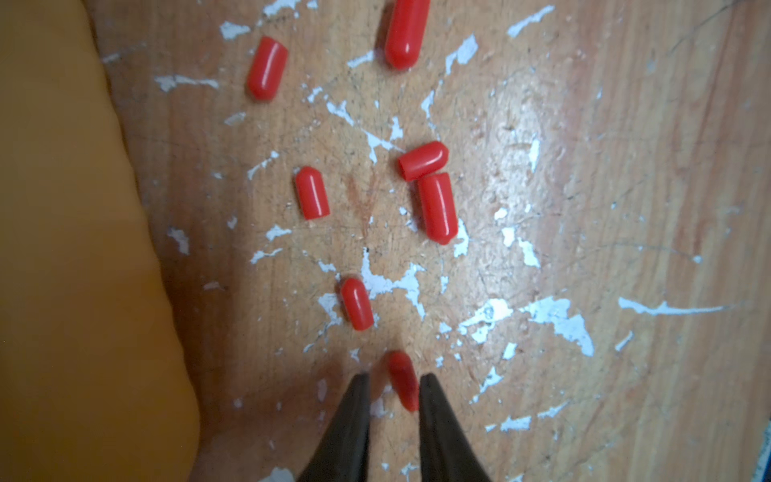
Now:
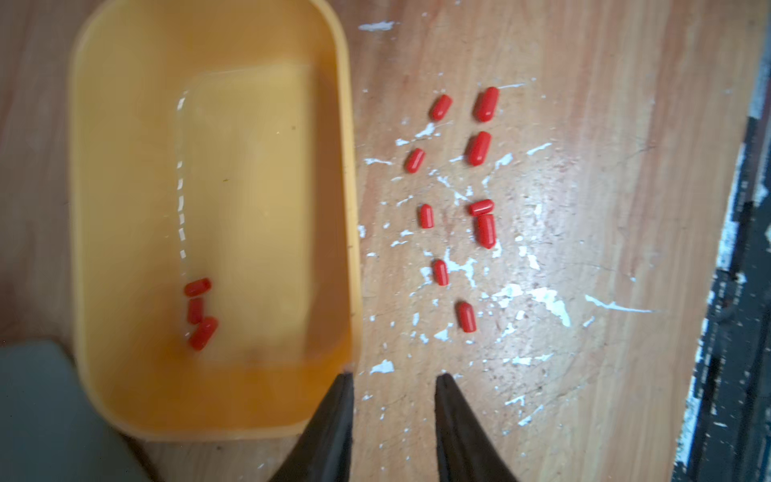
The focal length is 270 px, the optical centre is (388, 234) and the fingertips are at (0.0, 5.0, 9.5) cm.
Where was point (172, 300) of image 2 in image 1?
out of view
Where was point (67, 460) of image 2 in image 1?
out of view
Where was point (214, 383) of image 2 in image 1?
out of view
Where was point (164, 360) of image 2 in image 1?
out of view
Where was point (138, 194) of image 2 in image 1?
out of view
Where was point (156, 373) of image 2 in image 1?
out of view
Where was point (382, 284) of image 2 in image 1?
[245, 340]
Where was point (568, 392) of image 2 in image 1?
[591, 455]
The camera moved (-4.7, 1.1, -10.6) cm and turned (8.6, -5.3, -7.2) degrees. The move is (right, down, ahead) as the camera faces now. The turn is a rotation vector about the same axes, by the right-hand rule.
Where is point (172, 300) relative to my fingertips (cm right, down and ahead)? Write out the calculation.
In image 1: out of view, so can't triangulate
Depth by eye: about 20.8 cm
Right of the camera: about -16.7 cm
Down from the camera: about 4.8 cm
From the fingertips = (right, down, depth) - fingertips = (-16.7, 4.8, 20.8) - (0.0, 5.0, 9.5) = (-16.7, -0.2, 11.3) cm
Between the fingers? no
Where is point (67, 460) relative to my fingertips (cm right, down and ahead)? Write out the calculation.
In image 1: out of view, so can't triangulate
Depth by eye: about 18.1 cm
Right of the camera: about -21.6 cm
Down from the camera: about 14.2 cm
From the fingertips = (right, down, depth) - fingertips = (-21.6, 14.2, 18.1) - (0.0, 5.0, 9.5) = (-21.6, 9.2, 8.6) cm
Between the fingers? no
